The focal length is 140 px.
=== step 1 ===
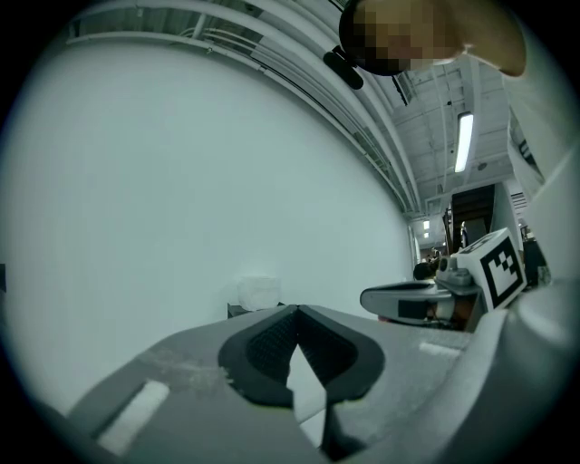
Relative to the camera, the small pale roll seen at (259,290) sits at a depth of 37.7 cm.
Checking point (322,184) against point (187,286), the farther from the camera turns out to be point (322,184).
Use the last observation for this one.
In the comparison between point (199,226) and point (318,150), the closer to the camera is point (199,226).
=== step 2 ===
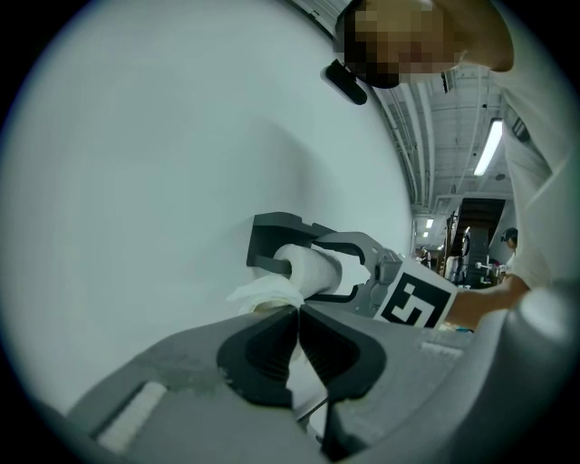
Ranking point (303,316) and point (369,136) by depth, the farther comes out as point (369,136).
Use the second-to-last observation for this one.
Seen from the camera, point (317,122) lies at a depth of 94.8 cm.
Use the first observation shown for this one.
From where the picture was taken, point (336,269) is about 74.7 cm away.
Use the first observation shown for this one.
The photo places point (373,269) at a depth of 107.6 cm.
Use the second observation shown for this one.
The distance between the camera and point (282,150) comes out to 27.7 cm.
